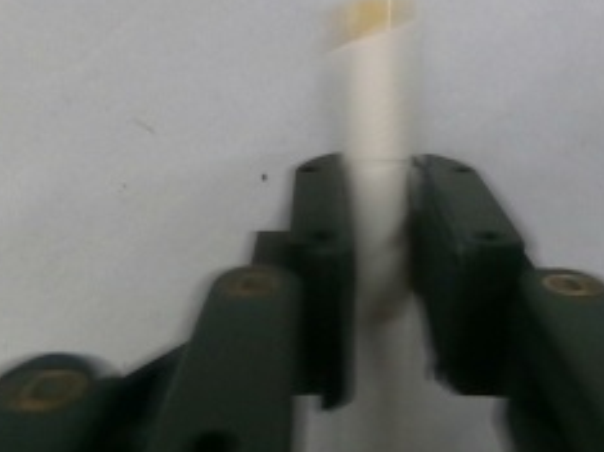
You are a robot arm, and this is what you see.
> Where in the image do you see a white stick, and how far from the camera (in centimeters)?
x=376, y=114, 9.0cm
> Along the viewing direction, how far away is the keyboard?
I'd need a view that shows the keyboard, and this one doesn't.
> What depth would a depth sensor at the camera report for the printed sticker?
This image doesn't seem to have a printed sticker in it.
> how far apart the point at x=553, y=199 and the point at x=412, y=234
Around 3.2cm.
